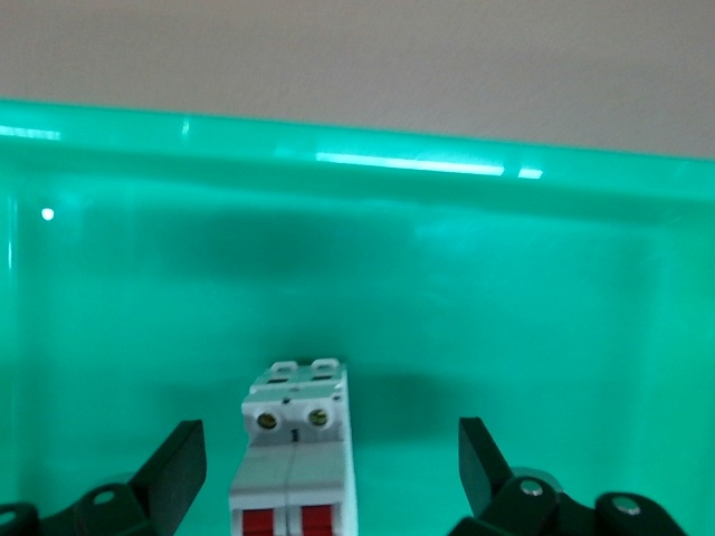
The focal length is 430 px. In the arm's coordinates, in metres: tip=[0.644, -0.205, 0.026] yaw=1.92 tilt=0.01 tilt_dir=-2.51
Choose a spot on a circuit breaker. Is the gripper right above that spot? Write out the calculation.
Circuit breaker: at (293, 448)
Going straight down, the gripper lands at: (331, 427)
Gap right in the image ≈ -0.013 m
Gap up in the image ≈ -0.001 m
Image right, in the arm's axes = (cos(yaw), sin(yaw)) = (cos(1.92), sin(1.92)) = (-0.342, 0.940)
Image up, in the arm's axes = (-sin(yaw), cos(yaw)) = (-0.940, -0.342)
Move = gap right * image right + gap up * image up = -0.013 * (-0.342, 0.940) + (-0.001) * (-0.940, -0.342) = (0.005, -0.012) m
New position = tip + move = (0.644, -0.205) + (0.005, -0.012) = (0.649, -0.217) m
Distance to move = sqrt(0.005^2 + (-0.012)^2) = 0.013 m
Lined up (within 0.02 m)? 0.013 < 0.02, so yes
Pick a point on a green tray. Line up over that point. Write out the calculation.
Green tray: at (559, 290)
Going straight down, the gripper lands at: (331, 427)
Gap right in the image ≈ 0.098 m
Gap up in the image ≈ 0.047 m
Image right, in the arm's axes = (cos(yaw), sin(yaw)) = (cos(1.92), sin(1.92)) = (-0.342, 0.940)
Image up, in the arm's axes = (-sin(yaw), cos(yaw)) = (-0.940, -0.342)
Move = gap right * image right + gap up * image up = 0.098 * (-0.342, 0.940) + 0.047 * (-0.940, -0.342) = (-0.078, 0.076) m
New position = tip + move = (0.644, -0.205) + (-0.078, 0.076) = (0.566, -0.129) m
Distance to move = sqrt((-0.078)^2 + 0.076^2) = 0.109 m
Lined up already (within 0.02 m)? 0.109 >= 0.02, so no
